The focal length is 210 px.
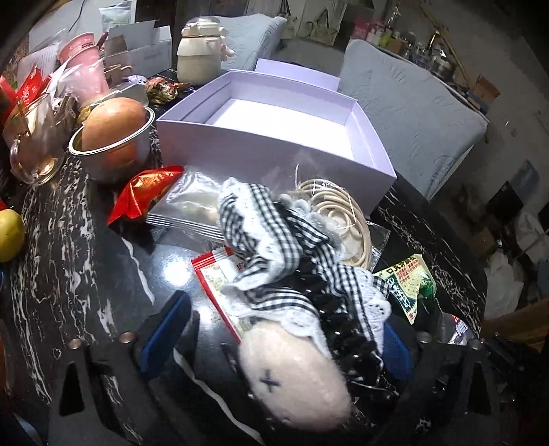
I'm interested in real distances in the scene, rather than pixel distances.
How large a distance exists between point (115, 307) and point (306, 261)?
135 millimetres

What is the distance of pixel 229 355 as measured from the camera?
114mm

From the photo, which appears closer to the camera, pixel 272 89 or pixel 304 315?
pixel 304 315

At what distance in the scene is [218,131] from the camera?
150 millimetres

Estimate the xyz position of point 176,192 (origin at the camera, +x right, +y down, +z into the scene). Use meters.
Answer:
(-0.071, -0.029, 0.141)

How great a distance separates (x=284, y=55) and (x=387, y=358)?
2.373 meters

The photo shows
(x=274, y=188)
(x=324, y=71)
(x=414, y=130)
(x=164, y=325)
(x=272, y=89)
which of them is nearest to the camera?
(x=164, y=325)

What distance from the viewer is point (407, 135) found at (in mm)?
420

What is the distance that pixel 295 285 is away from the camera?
9.5 centimetres

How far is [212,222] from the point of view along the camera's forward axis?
0.136 m

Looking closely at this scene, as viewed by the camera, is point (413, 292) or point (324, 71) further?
point (324, 71)

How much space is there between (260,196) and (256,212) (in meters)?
0.013

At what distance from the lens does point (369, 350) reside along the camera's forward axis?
0.079m

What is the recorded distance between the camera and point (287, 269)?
95 mm

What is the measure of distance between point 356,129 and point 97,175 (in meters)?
0.335

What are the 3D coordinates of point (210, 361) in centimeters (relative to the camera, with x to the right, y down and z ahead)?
(-4.0, 8.0, 10.9)

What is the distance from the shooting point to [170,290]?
0.424 feet
